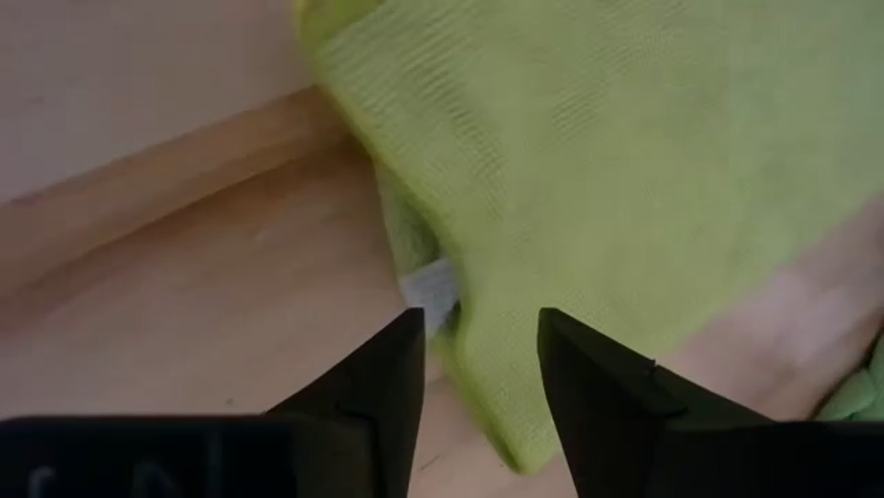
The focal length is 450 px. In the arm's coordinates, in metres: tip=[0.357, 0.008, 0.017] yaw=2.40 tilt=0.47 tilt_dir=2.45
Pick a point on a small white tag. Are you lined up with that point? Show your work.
Small white tag: at (428, 285)
Spot straight below the gripper: (450, 302)
Gap right in the picture: about -0.007 m
Gap up in the picture: about 0.006 m
Picture right, in the arm's axes = (cos(yaw), sin(yaw)) = (cos(2.40), sin(2.40)) = (-0.737, 0.675)
Picture up, in the arm's axes = (-sin(yaw), cos(yaw)) = (-0.675, -0.737)
Move = gap right * picture right + gap up * picture up = -0.007 * (-0.737, 0.675) + 0.006 * (-0.675, -0.737) = (0.001, -0.009) m
Target = tip + move = (0.357, 0.008) + (0.001, -0.009) = (0.358, -0.001) m
Length of the move = sqrt(0.001^2 + (-0.009)^2) = 0.009 m
Lined up (within 0.02 m)? 0.009 < 0.02, so yes
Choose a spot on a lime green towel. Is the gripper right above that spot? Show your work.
Lime green towel: at (625, 144)
Spot straight below the gripper: (450, 302)
Gap right in the picture: about 0.065 m
Gap up in the picture: about 0.040 m
Picture right, in the arm's axes = (cos(yaw), sin(yaw)) = (cos(2.40), sin(2.40)) = (-0.737, 0.675)
Picture up, in the arm's axes = (-sin(yaw), cos(yaw)) = (-0.675, -0.737)
Move = gap right * picture right + gap up * picture up = 0.065 * (-0.737, 0.675) + 0.040 * (-0.675, -0.737) = (-0.075, 0.014) m
Target = tip + move = (0.357, 0.008) + (-0.075, 0.014) = (0.282, 0.022) m
Length of the move = sqrt((-0.075)^2 + 0.014^2) = 0.076 m
Lined up (within 0.02 m)? 0.076 >= 0.02, so no
